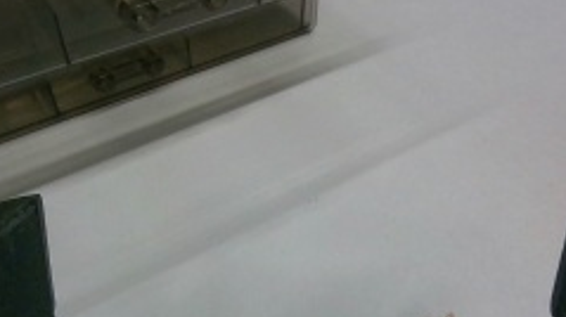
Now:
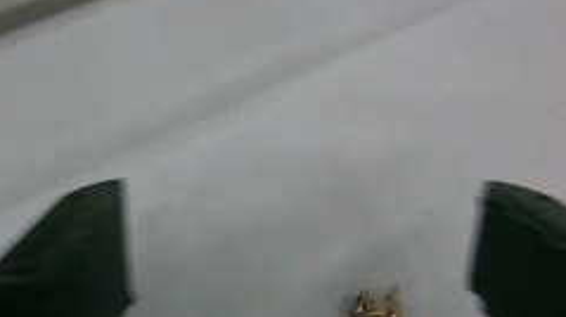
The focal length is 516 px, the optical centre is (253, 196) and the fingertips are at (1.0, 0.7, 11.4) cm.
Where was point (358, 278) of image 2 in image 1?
[421, 312]
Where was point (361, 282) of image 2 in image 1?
[423, 315]
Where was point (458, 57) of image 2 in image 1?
[466, 162]
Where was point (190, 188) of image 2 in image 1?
[291, 254]
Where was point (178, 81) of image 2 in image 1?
[270, 181]
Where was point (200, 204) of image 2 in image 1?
[300, 265]
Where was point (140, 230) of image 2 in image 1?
[257, 286]
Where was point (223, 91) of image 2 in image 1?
[304, 187]
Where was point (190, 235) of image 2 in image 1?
[296, 286]
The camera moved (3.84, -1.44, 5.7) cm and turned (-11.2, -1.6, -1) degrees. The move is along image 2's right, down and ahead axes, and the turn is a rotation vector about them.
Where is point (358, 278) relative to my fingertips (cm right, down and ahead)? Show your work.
In image 1: (421, 312)
Lens distortion: small
Without the rotation = (421, 312) rotated by (11.2, 1.6, 1) degrees = (432, 213)
Shift in x = 432 - 358 = 74 px
Pixels from centre = 432 - 253 = 179 px
Depth = (focal length * move right - pixels from centre * move ahead) / shift = (516 * 3.84 - 179 * 5.7) / 74 = (1981.44 - 1020.3) / 74 = 961.14 / 74 = 13.0 cm
Right of the camera = (x - centre x) * depth / focal length = (358 - 253) * 13.0 / 516 = 2.6 cm
Down from the camera = (y - centre y) * depth / focal length = (278 - 196) * 13.0 / 516 = 2.1 cm
From the fingertips = (right, down, depth) - fingertips = (2.6, 2.1, 13.0) - (1.0, 0.7, 11.4) = (1.6, 1.4, 1.6) cm
Between the fingers? maybe
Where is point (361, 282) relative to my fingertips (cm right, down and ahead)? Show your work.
In image 1: (423, 315)
Lens distortion: small
Without the rotation = (423, 315) rotated by (11.2, 1.6, 1) degrees = (433, 216)
Shift in x = 433 - 361 = 72 px
Pixels from centre = 433 - 253 = 180 px
Depth = (focal length * move right - pixels from centre * move ahead) / shift = (516 * 3.84 - 180 * 5.7) / 72 = (1981.44 - 1026) / 72 = 955.44 / 72 = 13.3 cm
Right of the camera = (x - centre x) * depth / focal length = (361 - 253) * 13.3 / 516 = 2.8 cm
Down from the camera = (y - centre y) * depth / focal length = (282 - 196) * 13.3 / 516 = 2.2 cm
From the fingertips = (right, down, depth) - fingertips = (2.8, 2.2, 13.3) - (1.0, 0.7, 11.4) = (1.8, 1.5, 1.9) cm
Between the fingers? no
